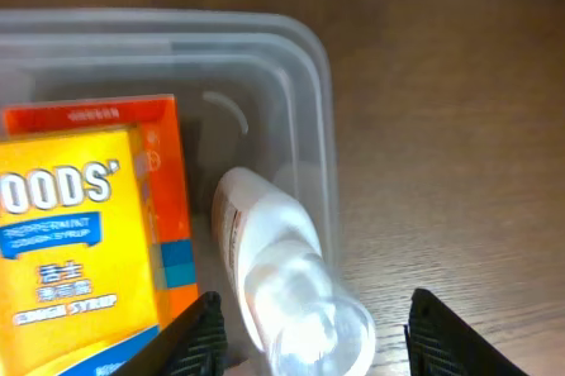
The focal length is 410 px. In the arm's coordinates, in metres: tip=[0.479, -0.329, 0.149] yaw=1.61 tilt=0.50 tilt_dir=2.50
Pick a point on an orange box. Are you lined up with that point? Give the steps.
Orange box: pixel (148, 110)
Where the gripper would land: (283, 270)
Offset right in the image ≈ -0.041 m
Offset up in the image ≈ 0.052 m
Image right, in the arm's axes = (cos(yaw), sin(yaw)) = (cos(1.61), sin(1.61)) = (-0.039, 0.999)
Image up, in the arm's axes = (-sin(yaw), cos(yaw)) = (-0.999, -0.039)
Move = offset right × image right + offset up × image up = -0.041 × (-0.039, 0.999) + 0.052 × (-0.999, -0.039) = (-0.050, -0.043) m
Goal = tip + move = (0.479, -0.329) + (-0.050, -0.043) = (0.429, -0.372) m
Distance to move = √((-0.050)² + (-0.043)²) = 0.066 m
Lined up (within 0.02 m)? 0.066 ≥ 0.02, so no
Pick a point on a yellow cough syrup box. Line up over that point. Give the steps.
Yellow cough syrup box: pixel (47, 193)
Where the gripper would land: (283, 270)
Offset right in the image ≈ -0.070 m
Offset up in the image ≈ 0.021 m
Image right, in the arm's axes = (cos(yaw), sin(yaw)) = (cos(1.61), sin(1.61)) = (-0.039, 0.999)
Image up, in the arm's axes = (-sin(yaw), cos(yaw)) = (-0.999, -0.039)
Move = offset right × image right + offset up × image up = -0.070 × (-0.039, 0.999) + 0.021 × (-0.999, -0.039) = (-0.018, -0.071) m
Goal = tip + move = (0.479, -0.329) + (-0.018, -0.071) = (0.461, -0.400) m
Distance to move = √((-0.018)² + (-0.071)²) = 0.073 m
Lined up already (within 0.02 m)? 0.073 ≥ 0.02, so no
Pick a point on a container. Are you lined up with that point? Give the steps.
Container: pixel (139, 56)
Where the gripper would land: (283, 270)
Offset right in the image ≈ -0.048 m
Offset up in the image ≈ 0.082 m
Image right, in the arm's axes = (cos(yaw), sin(yaw)) = (cos(1.61), sin(1.61)) = (-0.039, 0.999)
Image up, in the arm's axes = (-sin(yaw), cos(yaw)) = (-0.999, -0.039)
Move = offset right × image right + offset up × image up = -0.048 × (-0.039, 0.999) + 0.082 × (-0.999, -0.039) = (-0.080, -0.051) m
Goal = tip + move = (0.479, -0.329) + (-0.080, -0.051) = (0.399, -0.380) m
Distance to move = √((-0.080)² + (-0.051)²) = 0.095 m
Lined up (within 0.02 m)? 0.095 ≥ 0.02, so no
